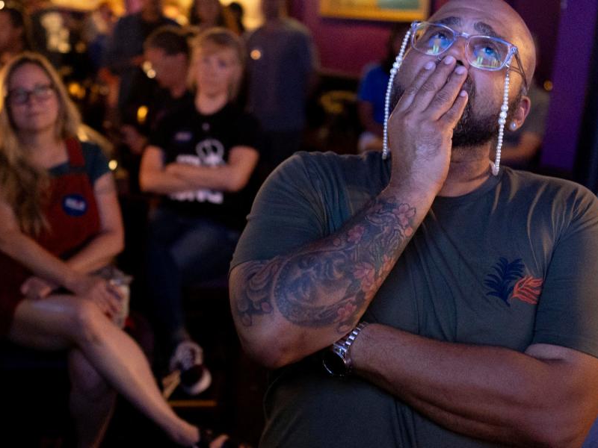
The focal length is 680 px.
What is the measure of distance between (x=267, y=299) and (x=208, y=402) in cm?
211

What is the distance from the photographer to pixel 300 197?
1.35 meters

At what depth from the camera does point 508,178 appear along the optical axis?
1497 millimetres

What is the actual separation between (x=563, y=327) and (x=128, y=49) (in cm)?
521

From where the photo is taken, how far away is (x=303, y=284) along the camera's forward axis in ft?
3.76

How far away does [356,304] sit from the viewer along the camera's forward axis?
1171mm

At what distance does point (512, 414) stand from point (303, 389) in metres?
0.38

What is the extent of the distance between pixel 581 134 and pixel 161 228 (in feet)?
6.41

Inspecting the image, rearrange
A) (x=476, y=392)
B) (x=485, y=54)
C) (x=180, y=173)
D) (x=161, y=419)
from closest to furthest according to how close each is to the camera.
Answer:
1. (x=476, y=392)
2. (x=485, y=54)
3. (x=161, y=419)
4. (x=180, y=173)

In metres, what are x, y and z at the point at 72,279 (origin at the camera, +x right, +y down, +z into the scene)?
(-0.82, 0.20, 2.49)

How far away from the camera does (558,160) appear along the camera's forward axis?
132 inches

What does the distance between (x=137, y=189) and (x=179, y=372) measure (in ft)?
4.48

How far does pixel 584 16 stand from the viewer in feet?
10.3

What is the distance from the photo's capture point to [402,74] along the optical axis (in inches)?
56.0

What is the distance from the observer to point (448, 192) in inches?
57.9

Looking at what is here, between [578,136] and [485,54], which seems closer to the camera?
[485,54]

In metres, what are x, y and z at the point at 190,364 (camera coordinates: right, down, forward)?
(-0.50, 0.65, 3.20)

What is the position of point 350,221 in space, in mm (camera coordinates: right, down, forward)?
(91, -5, 1209)

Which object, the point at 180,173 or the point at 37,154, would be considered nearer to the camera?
the point at 37,154

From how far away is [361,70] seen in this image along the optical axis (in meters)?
9.82

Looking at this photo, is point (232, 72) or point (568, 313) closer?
point (568, 313)

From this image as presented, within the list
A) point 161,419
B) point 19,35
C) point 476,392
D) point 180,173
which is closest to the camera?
point 476,392

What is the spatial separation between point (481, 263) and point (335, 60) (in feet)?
30.6
